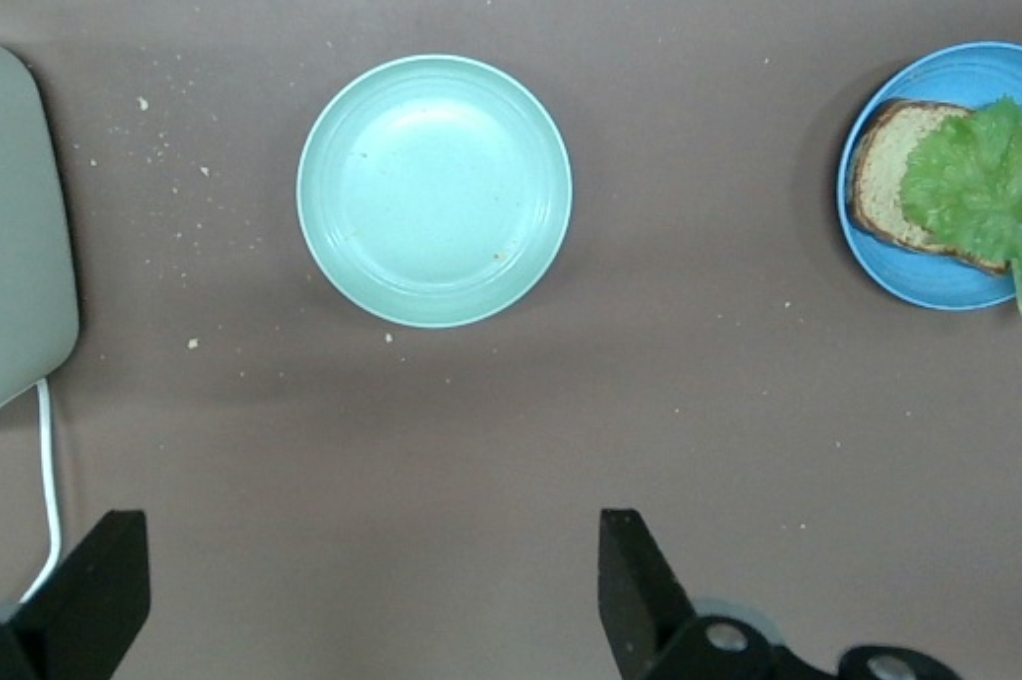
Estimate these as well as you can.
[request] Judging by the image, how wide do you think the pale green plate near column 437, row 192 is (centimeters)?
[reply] 19.9 cm
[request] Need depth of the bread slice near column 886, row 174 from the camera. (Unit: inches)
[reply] 21.7 in
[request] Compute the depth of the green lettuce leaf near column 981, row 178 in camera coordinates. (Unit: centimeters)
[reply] 53.3 cm
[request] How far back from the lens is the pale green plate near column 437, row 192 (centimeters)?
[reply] 56.9 cm
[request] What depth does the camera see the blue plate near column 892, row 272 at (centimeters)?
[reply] 57.2 cm
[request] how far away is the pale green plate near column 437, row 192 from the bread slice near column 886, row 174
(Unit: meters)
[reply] 0.327 m
